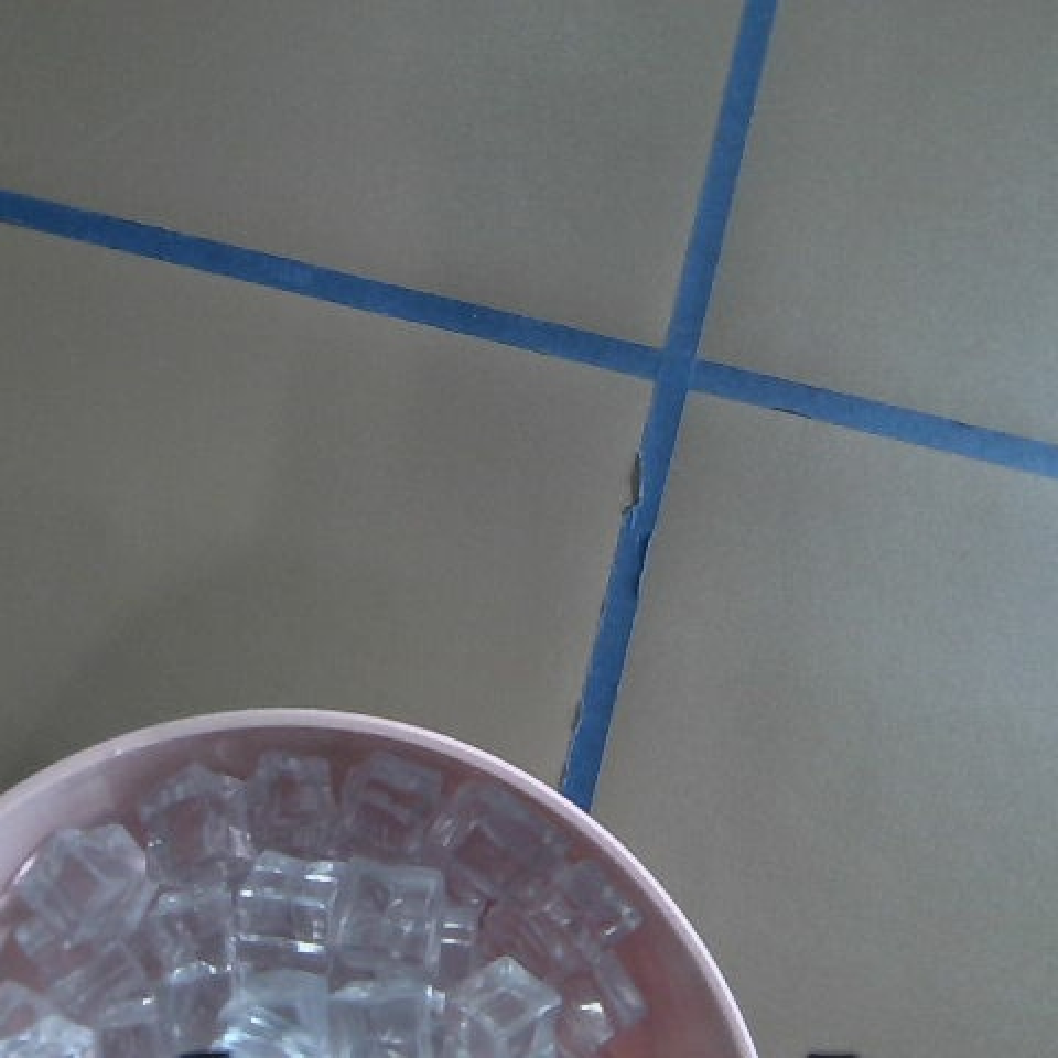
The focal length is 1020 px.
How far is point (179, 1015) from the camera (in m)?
0.245
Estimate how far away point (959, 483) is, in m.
0.310
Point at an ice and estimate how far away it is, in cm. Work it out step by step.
Pixel: (195, 814)
Endpoints: (185, 769), (205, 878)
Apparent size = sqrt((205 - 185)^2 + (878 - 769)^2) = 111 px
Actual size ≈ 2.7 cm
Distance from the camera = focal length * actual size / apparent size = 1020 * 2.7 / 111 = 24.8 cm
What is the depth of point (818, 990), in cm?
29.9
